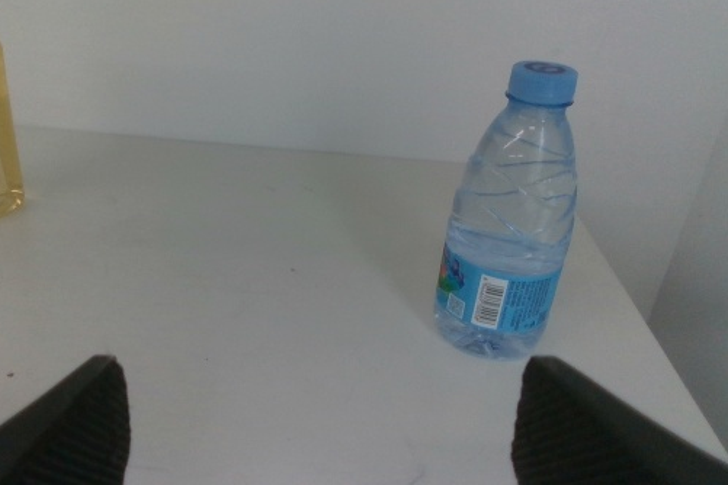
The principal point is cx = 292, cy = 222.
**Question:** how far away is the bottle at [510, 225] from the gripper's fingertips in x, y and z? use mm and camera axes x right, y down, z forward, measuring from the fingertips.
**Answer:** 109, -30, 231

